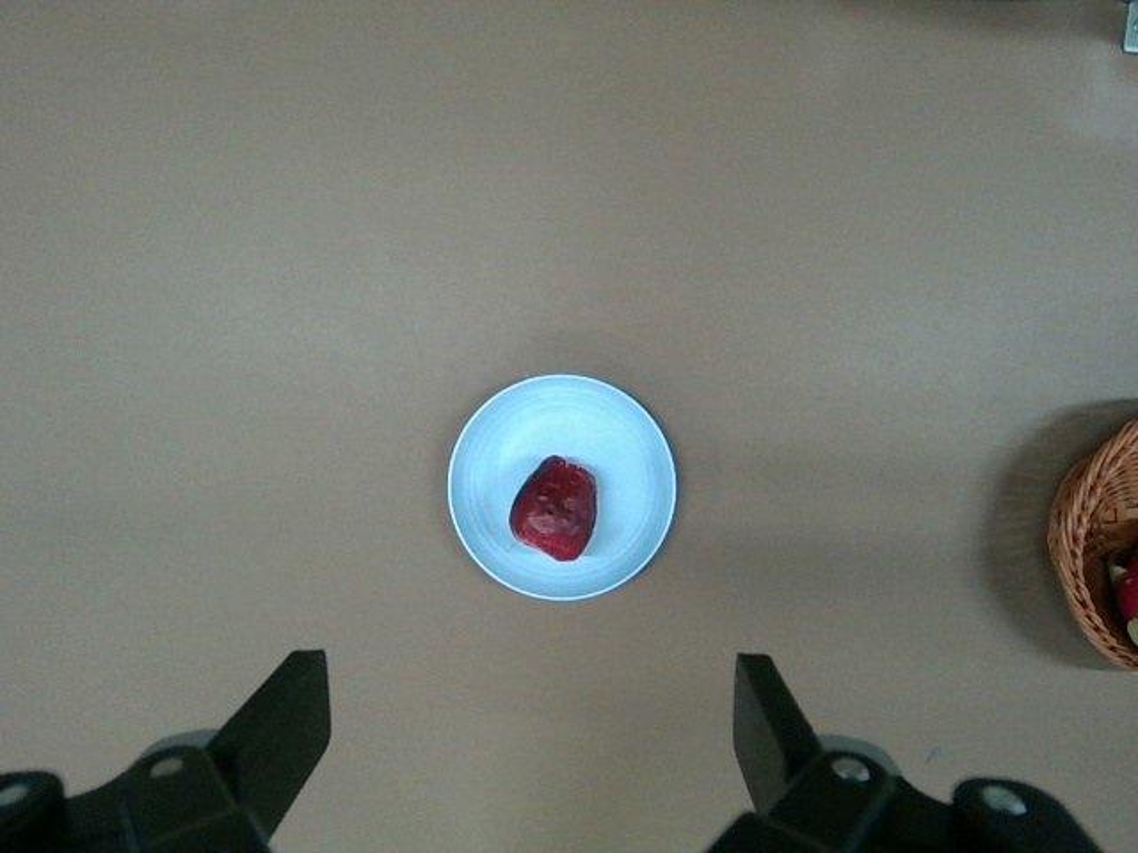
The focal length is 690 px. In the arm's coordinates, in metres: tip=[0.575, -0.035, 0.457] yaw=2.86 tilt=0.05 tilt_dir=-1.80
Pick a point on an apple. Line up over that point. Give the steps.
Apple: at (555, 507)
Going straight down, the gripper lands at: (564, 494)
Offset right in the image ≈ -0.007 m
Offset up in the image ≈ -0.009 m
Image right, in the arm's axes = (cos(yaw), sin(yaw)) = (cos(2.86), sin(2.86)) = (-0.961, 0.278)
Image up, in the arm's axes = (-sin(yaw), cos(yaw)) = (-0.278, -0.961)
Move = offset right × image right + offset up × image up = -0.007 × (-0.961, 0.278) + (-0.009) × (-0.278, -0.961) = (0.009, 0.007) m
Target = tip + move = (0.575, -0.035) + (0.009, 0.007) = (0.584, -0.028) m
Length of the move = √(0.009² + 0.007²) = 0.011 m
Already lined up (within 0.02 m)? 0.011 < 0.02, so yes
